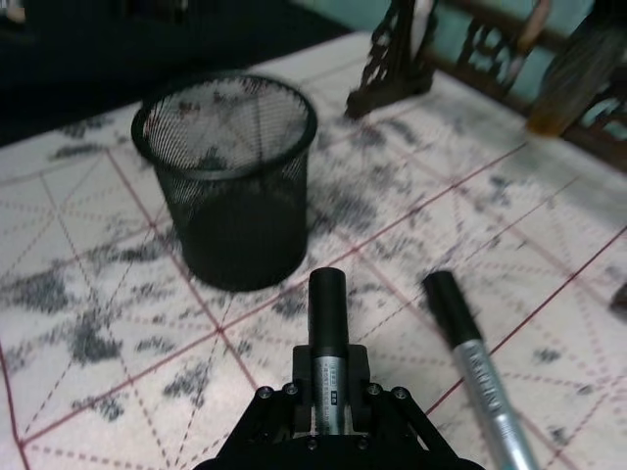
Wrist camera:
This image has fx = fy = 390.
**Locate any holder and estimate the distance from the camera (cm).**
(x=229, y=175), 16.2 cm

**Please tell me the depth of the surface at (x=44, y=44) as seen from the camera. I need it in cm. Reply in plain English.**
Seen from the camera, the surface at (x=44, y=44) lies at a depth of 43.6 cm.

**For this image, determine the depth of the marker at (x=327, y=312). I need it in cm. Reply in plain English.**
In this image, the depth of the marker at (x=327, y=312) is roughly 16.7 cm.

**Estimate the camera's range to the surface at (x=622, y=334). I need it in cm. Reply in plain English.**
Seen from the camera, the surface at (x=622, y=334) lies at a depth of 22.3 cm.

